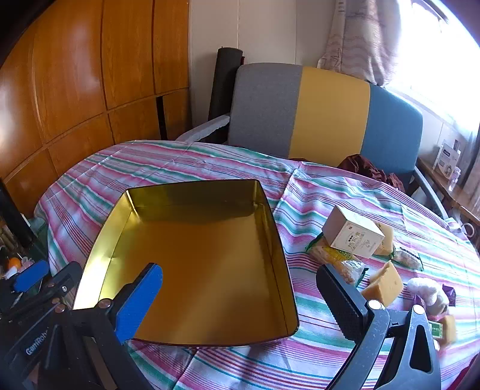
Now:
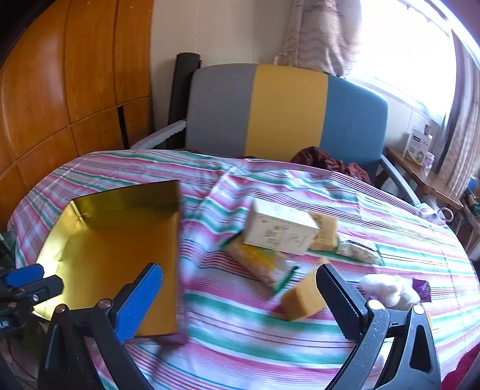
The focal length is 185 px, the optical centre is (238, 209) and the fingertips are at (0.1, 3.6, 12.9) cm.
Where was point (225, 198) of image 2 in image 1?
[295, 200]
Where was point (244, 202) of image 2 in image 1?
[316, 207]
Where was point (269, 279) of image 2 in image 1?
[349, 279]
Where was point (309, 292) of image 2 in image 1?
[385, 289]
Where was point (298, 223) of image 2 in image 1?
[371, 231]
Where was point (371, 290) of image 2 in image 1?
[417, 291]
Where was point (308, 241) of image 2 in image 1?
[375, 247]
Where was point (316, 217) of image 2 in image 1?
[377, 225]
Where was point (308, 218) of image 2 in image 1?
[375, 226]
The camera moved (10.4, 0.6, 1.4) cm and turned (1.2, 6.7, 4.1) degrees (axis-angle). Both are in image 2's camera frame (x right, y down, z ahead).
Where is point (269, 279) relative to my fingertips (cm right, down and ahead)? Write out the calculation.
Match in image 1: (349, 279)
Lens distortion: too large to triangulate
Depth ≈ 22.8 cm
Right of the camera ≈ 4.1 cm
Down from the camera ≈ 9.1 cm
From the fingertips = (right, down, depth) - fingertips = (4.1, 9.1, 22.8) - (0.1, 3.6, 12.9) = (4.0, 5.5, 9.9) cm
Between the fingers? no
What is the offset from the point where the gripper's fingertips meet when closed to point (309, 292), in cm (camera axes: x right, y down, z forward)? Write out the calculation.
Match in image 1: (385, 289)
Lens distortion: too large to triangulate
Depth ≈ 17.7 cm
Right of the camera ≈ 7.7 cm
Down from the camera ≈ 9.0 cm
From the fingertips = (right, down, depth) - fingertips = (7.7, 9.0, 17.7) - (0.1, 3.6, 12.9) = (7.6, 5.4, 4.8) cm
Between the fingers? no
